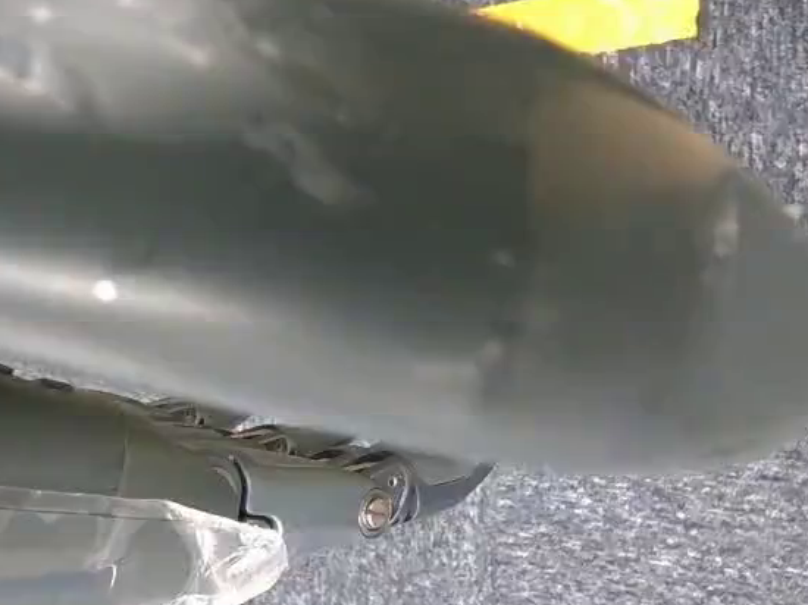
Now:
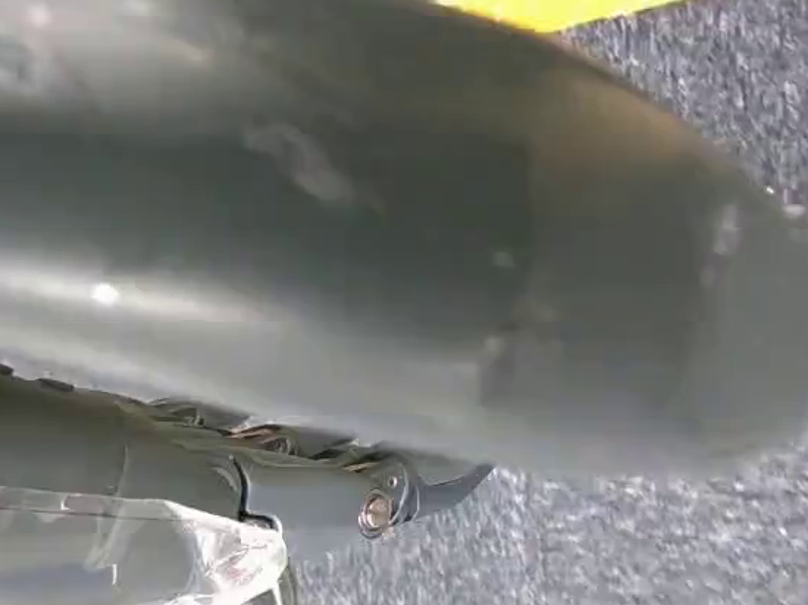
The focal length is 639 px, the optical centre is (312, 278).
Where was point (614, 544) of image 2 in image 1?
[560, 561]
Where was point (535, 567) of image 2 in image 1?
[484, 579]
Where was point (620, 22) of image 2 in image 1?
[603, 59]
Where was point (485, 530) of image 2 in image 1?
[438, 540]
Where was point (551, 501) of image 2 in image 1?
[504, 516]
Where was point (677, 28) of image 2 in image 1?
[656, 70]
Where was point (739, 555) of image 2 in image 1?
[676, 580]
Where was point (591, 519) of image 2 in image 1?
[540, 536]
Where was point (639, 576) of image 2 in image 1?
[582, 594]
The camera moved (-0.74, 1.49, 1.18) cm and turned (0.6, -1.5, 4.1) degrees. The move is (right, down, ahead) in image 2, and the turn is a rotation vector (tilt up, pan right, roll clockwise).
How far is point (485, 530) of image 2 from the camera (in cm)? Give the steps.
Same point in image 1: (438, 540)
Lens distortion: small
Without the rotation = (438, 540) rotated by (-0.6, 1.5, -4.1) degrees = (475, 539)
Disparity in x = 475 - 485 = -10 px
Pixels from centre = 475 - 312 = 163 px
Depth = (focal length * move right - pixels from centre * move ahead) / disparity = (639 * (-0.74) - 163 * 1.18) / (-10) = (-472.86 - 192.34) / (-10) = -665.2 / (-10) = 66.5 cm
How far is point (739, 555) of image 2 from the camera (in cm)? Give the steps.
Same point in image 1: (676, 580)
Lens distortion: small
Without the rotation = (676, 580) rotated by (-0.6, 1.5, -4.1) degrees = (722, 565)
Disparity in x = 722 - 739 = -17 px
Pixels from centre = 722 - 312 = 410 px
Depth = (focal length * move right - pixels from centre * move ahead) / disparity = (639 * (-0.74) - 410 * 1.18) / (-17) = (-472.86 - 483.8) / (-17) = -956.66 / (-17) = 56.3 cm
